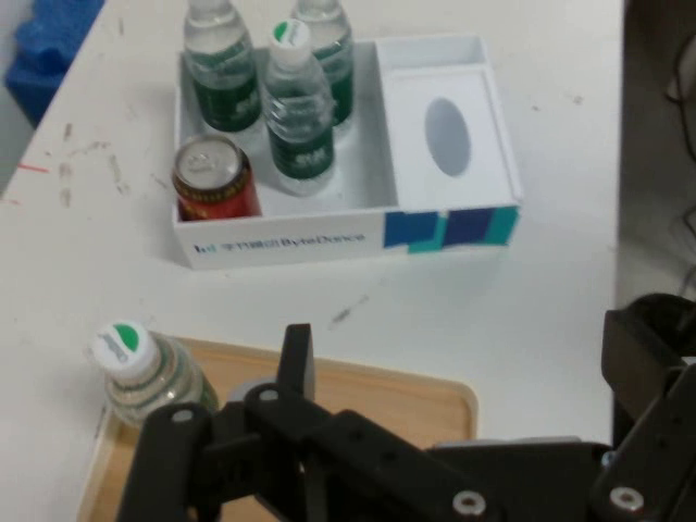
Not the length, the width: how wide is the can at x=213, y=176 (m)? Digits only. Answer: 0.064
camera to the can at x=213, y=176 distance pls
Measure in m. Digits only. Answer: 0.524
